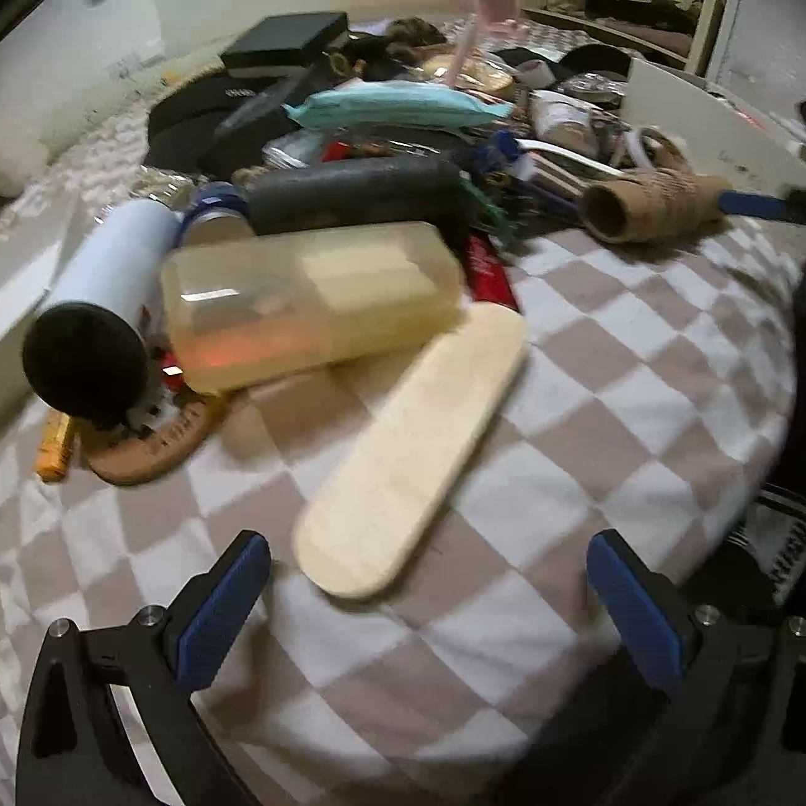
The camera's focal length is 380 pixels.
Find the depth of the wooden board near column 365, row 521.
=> about 11.5 cm
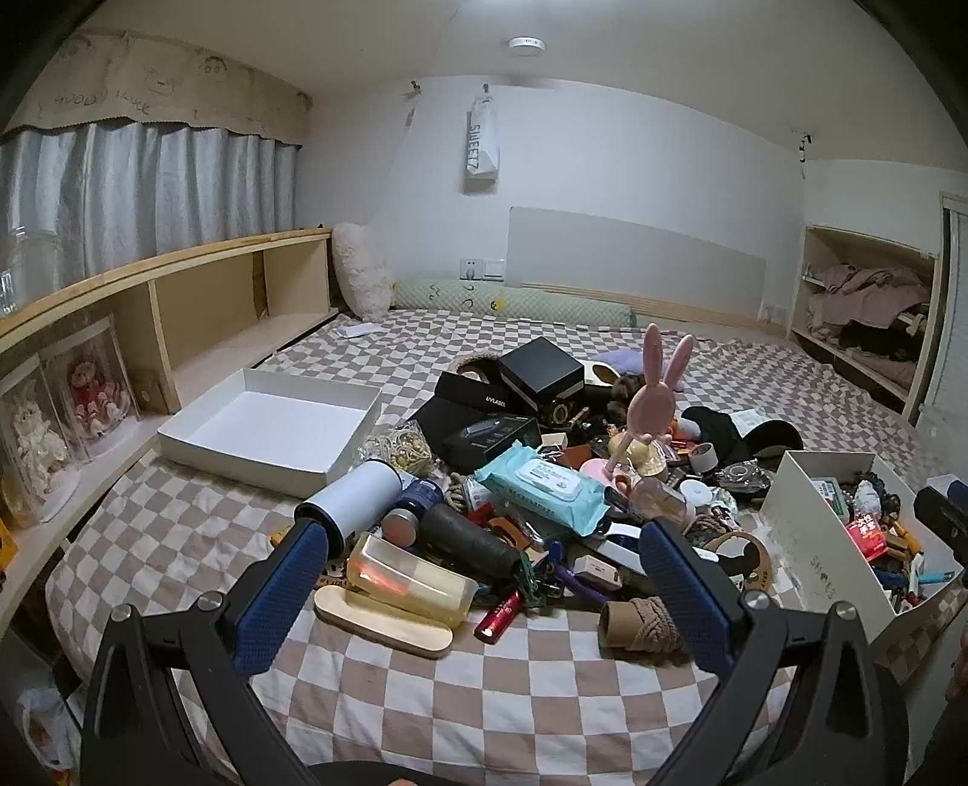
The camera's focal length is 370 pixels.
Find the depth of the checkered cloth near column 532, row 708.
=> about 22.5 cm
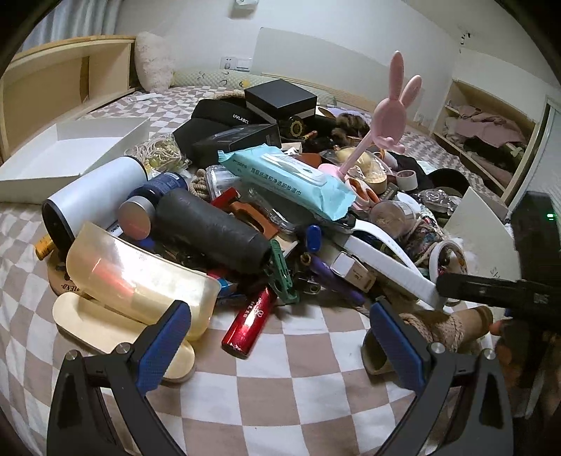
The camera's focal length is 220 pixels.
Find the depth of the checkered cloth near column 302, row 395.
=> about 12.3 cm
